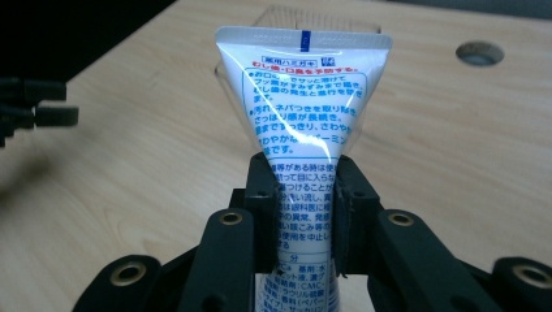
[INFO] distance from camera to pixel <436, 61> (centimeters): 34.2
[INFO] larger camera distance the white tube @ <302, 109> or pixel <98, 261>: pixel <98, 261>
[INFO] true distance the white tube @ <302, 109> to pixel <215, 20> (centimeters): 47.7
